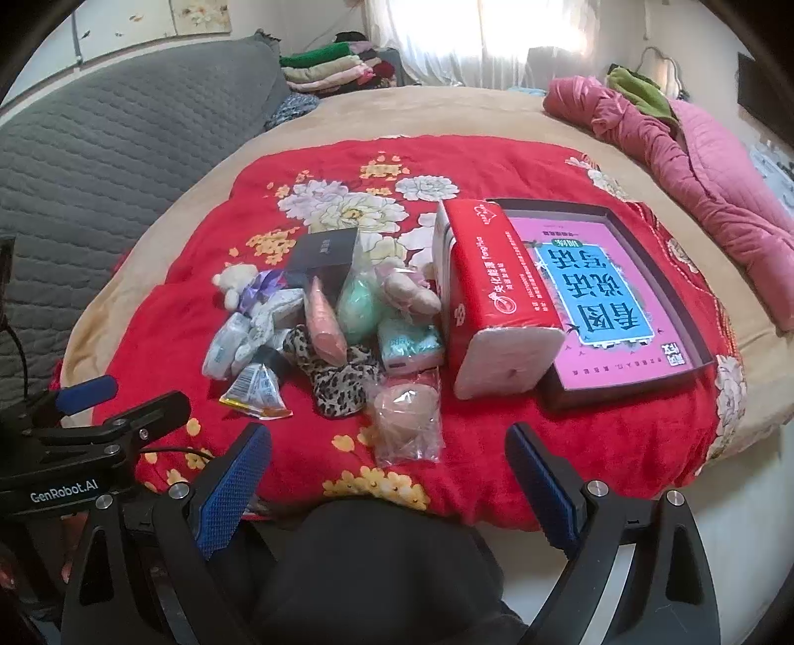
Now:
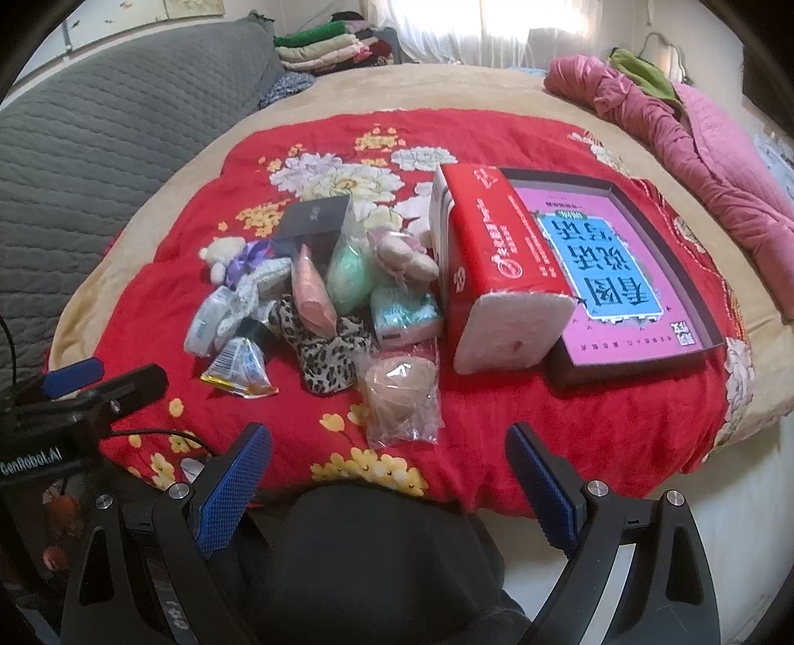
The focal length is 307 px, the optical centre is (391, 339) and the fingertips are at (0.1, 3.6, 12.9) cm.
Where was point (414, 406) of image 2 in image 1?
[418, 429]
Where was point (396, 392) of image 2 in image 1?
[402, 416]
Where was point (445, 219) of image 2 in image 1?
[447, 255]
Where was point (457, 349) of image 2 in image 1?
[457, 377]
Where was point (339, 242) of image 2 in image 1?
[349, 276]
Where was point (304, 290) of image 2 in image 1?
[318, 322]
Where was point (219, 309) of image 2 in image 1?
[236, 337]
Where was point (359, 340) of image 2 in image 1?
[367, 368]
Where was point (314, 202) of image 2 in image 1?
[324, 234]
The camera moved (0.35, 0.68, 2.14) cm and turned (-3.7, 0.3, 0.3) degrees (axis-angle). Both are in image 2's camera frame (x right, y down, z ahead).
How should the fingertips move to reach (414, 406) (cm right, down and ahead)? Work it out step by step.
Same point in image 1: (418, 429)
Lens distortion: small
Without the rotation = (418, 429) rotated by (3.7, -0.3, -0.3) degrees = (416, 408)
Parallax in x = 416 - 414 = 2 px, too small to triangulate
Depth ~ 18.8 cm
Right of the camera = (x - centre x) * depth / focal length = (414 - 391) * 18.8 / 307 = 1.4 cm
Down from the camera = (y - centre y) * depth / focal length = (406 - 339) * 18.8 / 307 = 4.1 cm
From the fingertips = (right, down, depth) - fingertips = (1.4, 4.1, 18.8) - (0.1, 3.6, 12.9) = (1.3, 0.5, 5.9) cm
Is that point where the fingertips would close? no
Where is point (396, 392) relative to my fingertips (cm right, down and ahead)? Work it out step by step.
Same point in image 1: (402, 416)
Lens distortion: small
Without the rotation = (402, 416) rotated by (3.7, -0.3, -0.3) degrees = (401, 395)
Parallax in x = 401 - 396 = 5 px, too small to triangulate
Depth ~ 18.6 cm
Right of the camera = (x - centre x) * depth / focal length = (396 - 391) * 18.6 / 307 = 0.3 cm
Down from the camera = (y - centre y) * depth / focal length = (392 - 339) * 18.6 / 307 = 3.2 cm
From the fingertips = (right, down, depth) - fingertips = (0.3, 3.2, 18.6) - (0.1, 3.6, 12.9) = (0.2, -0.4, 5.7) cm
Is that point where the fingertips would close? no
